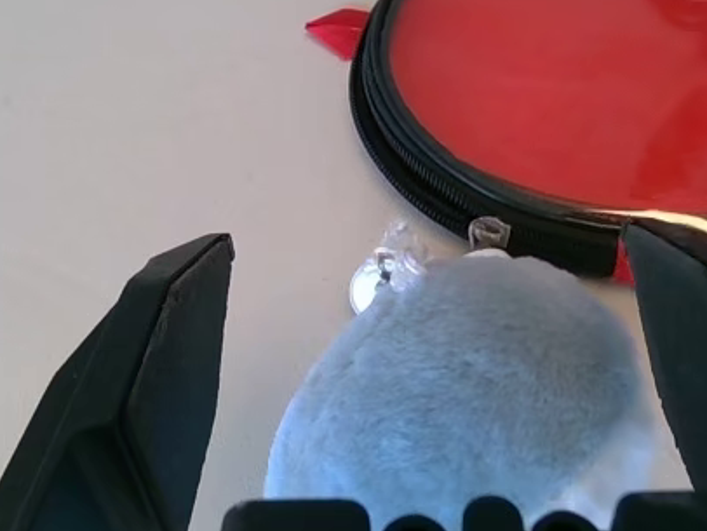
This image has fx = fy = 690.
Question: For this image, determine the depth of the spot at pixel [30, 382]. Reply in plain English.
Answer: The range from the camera to the spot at pixel [30, 382] is 8.8 inches.

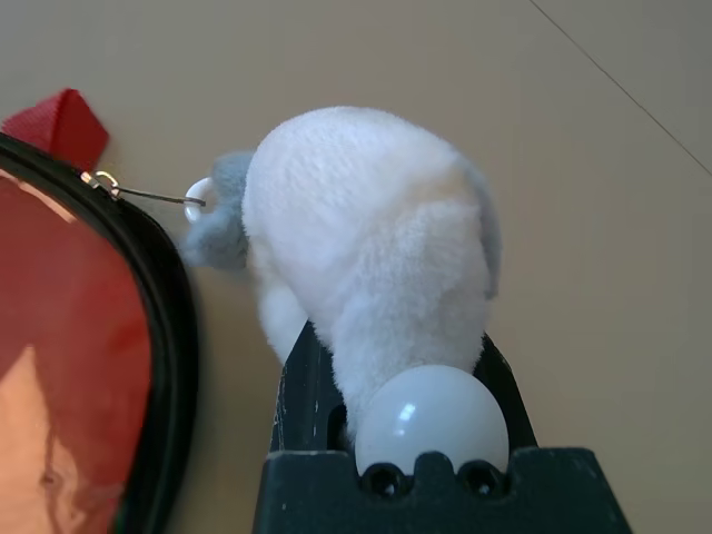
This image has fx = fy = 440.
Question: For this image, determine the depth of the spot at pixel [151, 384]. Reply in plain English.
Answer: The range from the camera to the spot at pixel [151, 384] is 4.8 inches.

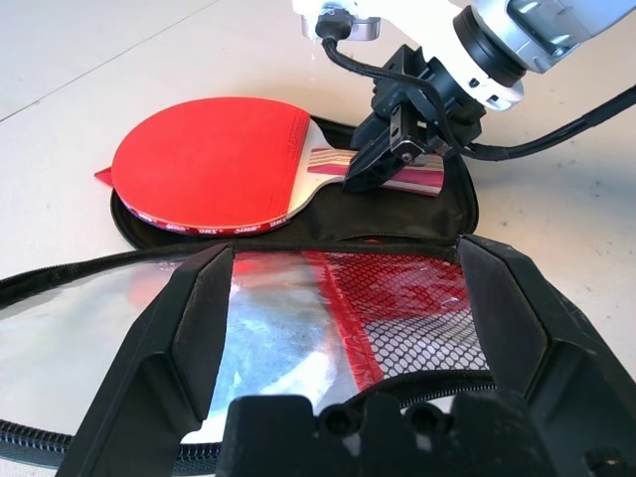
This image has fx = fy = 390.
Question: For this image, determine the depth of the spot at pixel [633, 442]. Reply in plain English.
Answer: The range from the camera to the spot at pixel [633, 442] is 2.4 inches.

